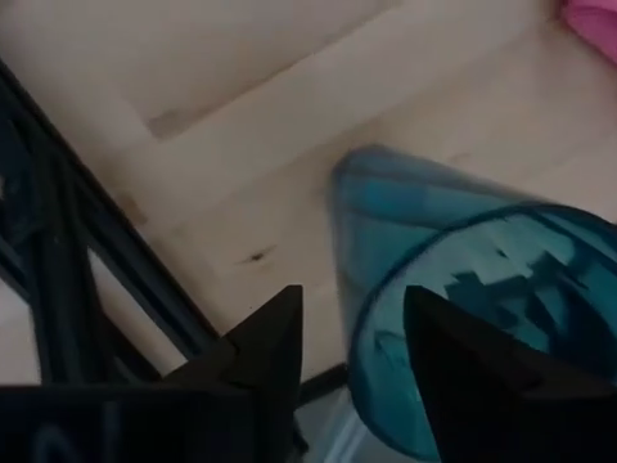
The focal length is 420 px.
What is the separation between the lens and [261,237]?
0.900 feet

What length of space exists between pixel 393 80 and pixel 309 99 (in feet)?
0.17

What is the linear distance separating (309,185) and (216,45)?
9.5 centimetres

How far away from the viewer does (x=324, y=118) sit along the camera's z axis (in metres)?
0.25

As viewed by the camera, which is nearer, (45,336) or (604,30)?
(45,336)

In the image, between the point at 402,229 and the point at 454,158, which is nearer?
the point at 402,229

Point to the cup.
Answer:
(482,309)

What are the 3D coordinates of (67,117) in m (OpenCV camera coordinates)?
(-0.134, -0.064, 0.234)

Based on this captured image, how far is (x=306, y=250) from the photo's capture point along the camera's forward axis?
0.924 feet

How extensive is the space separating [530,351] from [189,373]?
55 millimetres

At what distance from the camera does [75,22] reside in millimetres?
216

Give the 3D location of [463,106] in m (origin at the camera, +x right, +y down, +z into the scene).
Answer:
(0.095, -0.077, 0.253)

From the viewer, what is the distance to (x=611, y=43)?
8.97 inches

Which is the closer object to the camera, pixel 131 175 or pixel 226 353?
pixel 226 353

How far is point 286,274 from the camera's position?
0.29 m

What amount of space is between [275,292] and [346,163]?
0.10m

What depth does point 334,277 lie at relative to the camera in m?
0.29

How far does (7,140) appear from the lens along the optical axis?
0.671 ft
